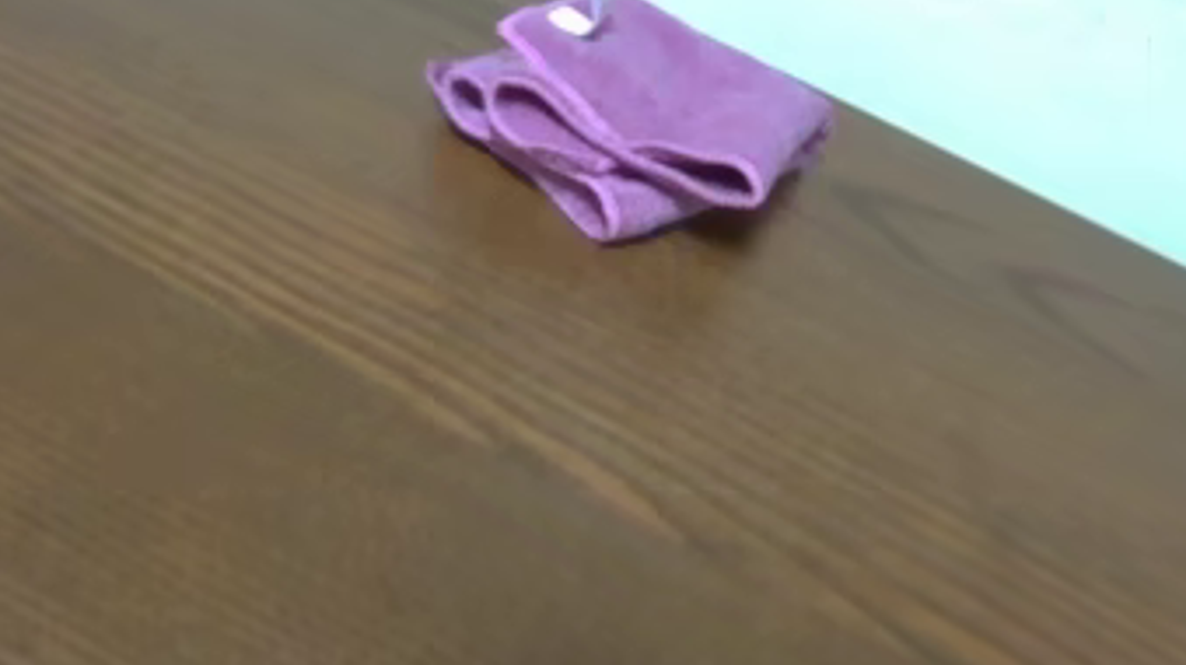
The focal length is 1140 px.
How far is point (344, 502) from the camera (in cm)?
30.0
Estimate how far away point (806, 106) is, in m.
0.490
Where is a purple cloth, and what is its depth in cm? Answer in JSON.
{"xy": [652, 127], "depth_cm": 42.8}
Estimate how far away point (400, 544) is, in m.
0.295
